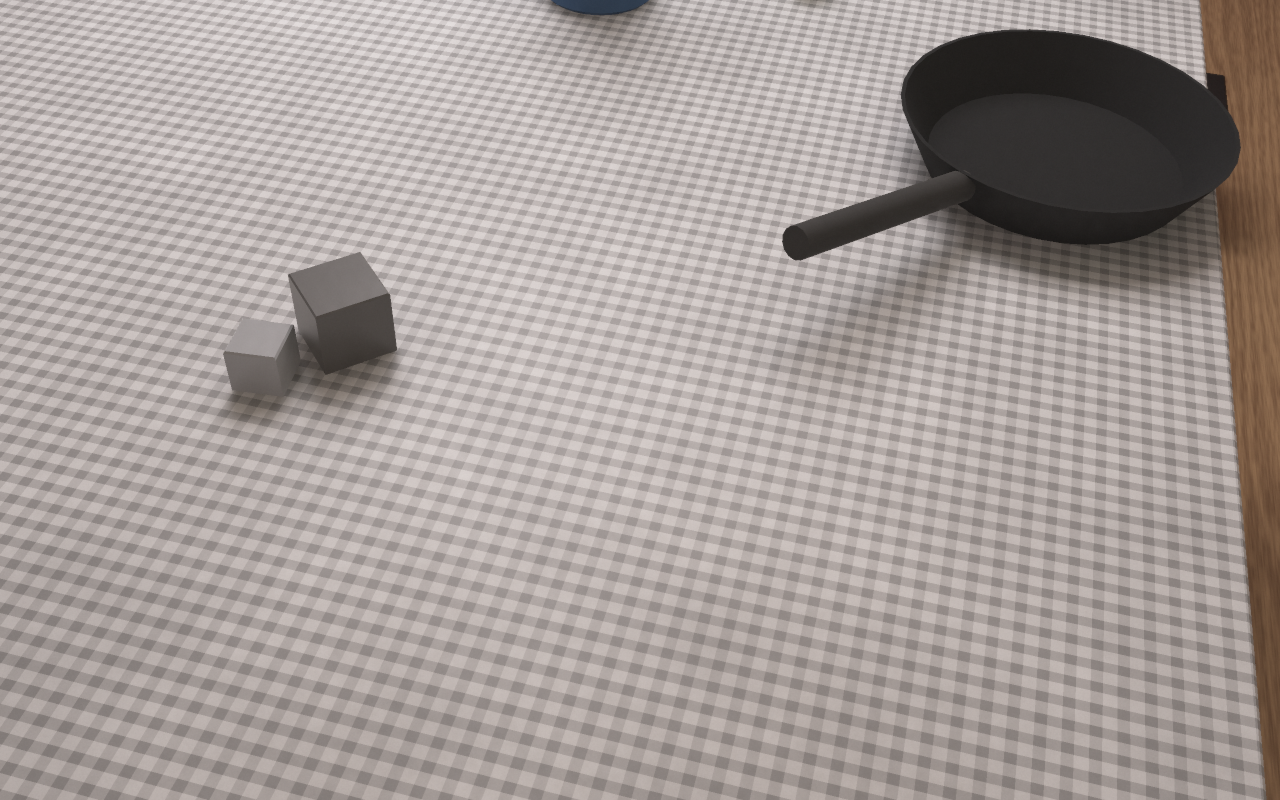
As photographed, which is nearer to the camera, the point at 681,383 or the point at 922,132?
the point at 681,383

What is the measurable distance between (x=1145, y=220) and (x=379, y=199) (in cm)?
52.4

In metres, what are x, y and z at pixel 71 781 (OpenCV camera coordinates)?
(-0.261, 0.175, 0.616)

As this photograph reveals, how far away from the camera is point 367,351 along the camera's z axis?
81.8 centimetres

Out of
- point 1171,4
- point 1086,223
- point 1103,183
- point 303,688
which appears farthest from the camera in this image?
point 1171,4

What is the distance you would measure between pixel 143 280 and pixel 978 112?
62.6 cm

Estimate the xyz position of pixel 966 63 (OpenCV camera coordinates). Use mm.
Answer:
(254, -262, 1045)

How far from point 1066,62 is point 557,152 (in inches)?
16.11

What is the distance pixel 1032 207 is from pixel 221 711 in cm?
59.6

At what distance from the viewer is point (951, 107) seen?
1.042 m

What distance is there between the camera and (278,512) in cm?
73.5

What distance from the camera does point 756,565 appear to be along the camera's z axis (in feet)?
2.360

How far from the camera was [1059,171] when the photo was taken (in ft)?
3.239

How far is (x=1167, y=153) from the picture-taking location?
3.310 ft

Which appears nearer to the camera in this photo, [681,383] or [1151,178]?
[681,383]

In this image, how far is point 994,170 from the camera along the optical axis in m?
0.985

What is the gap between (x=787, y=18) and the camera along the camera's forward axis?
3.757ft
